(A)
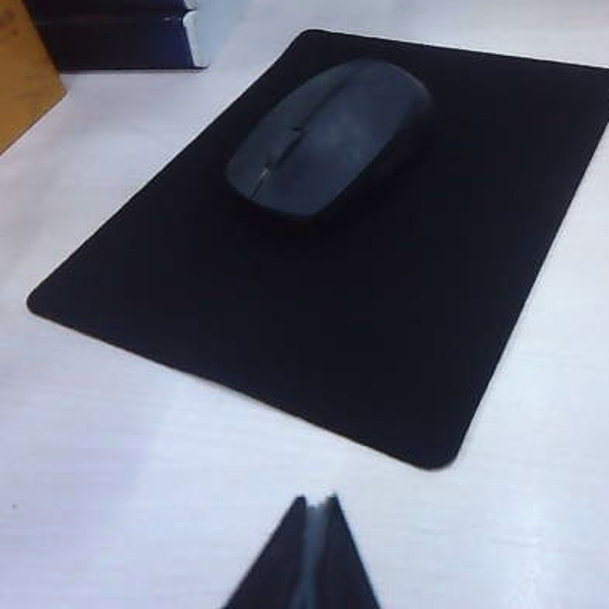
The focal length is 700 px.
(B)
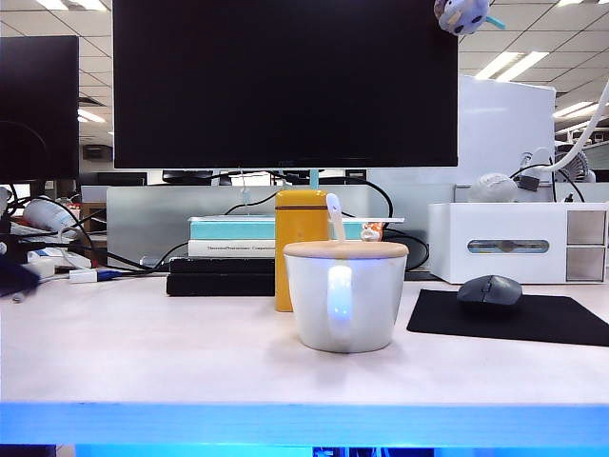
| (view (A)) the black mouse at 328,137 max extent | 90 millimeters |
